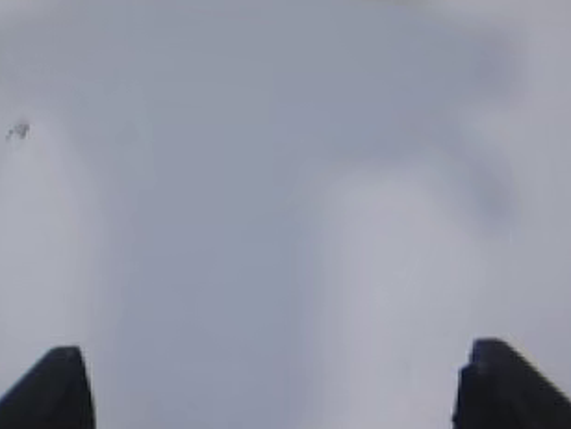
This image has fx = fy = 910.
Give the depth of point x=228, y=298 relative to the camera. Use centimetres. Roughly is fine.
28 cm.

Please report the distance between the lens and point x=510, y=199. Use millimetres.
275 mm.

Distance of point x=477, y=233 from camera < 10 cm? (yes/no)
No.

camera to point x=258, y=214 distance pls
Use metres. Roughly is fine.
0.28 m.

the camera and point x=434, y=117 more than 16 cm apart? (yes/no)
Yes.

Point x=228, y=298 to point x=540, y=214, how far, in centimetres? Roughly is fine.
10 cm.

